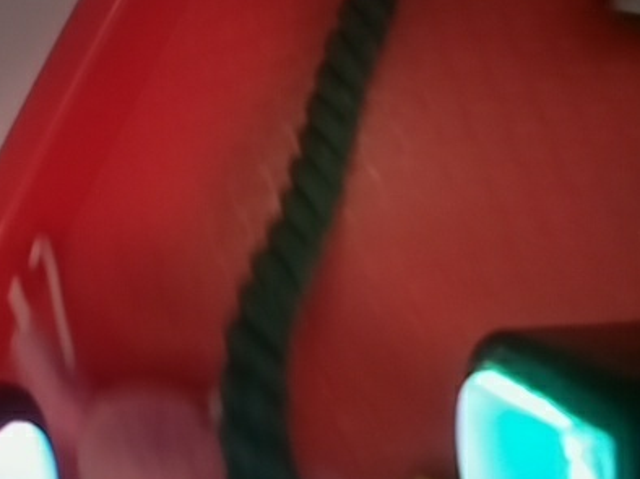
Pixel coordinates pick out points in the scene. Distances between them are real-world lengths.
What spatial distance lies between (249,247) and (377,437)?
0.05 metres

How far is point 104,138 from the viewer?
4.94 inches

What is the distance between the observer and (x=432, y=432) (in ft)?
0.41

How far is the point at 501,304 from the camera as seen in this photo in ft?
0.41

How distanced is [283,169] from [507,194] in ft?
0.17

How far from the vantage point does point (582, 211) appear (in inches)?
4.97

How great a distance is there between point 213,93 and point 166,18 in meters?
0.02

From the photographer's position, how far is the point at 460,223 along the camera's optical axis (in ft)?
0.41

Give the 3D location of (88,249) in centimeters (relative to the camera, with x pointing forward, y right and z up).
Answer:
(12.6, -5.6, -0.3)

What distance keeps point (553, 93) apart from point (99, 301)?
0.12 meters

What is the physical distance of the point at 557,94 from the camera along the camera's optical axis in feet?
0.42

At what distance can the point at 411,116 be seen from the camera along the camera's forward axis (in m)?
0.13

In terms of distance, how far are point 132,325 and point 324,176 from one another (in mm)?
58

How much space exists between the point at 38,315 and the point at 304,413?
0.227 ft

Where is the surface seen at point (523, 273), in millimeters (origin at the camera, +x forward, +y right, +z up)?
(126, 46, -8)

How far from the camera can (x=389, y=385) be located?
0.13 m

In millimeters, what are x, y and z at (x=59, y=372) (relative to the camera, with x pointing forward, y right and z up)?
(123, -62, -32)

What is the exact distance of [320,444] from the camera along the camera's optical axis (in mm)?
126
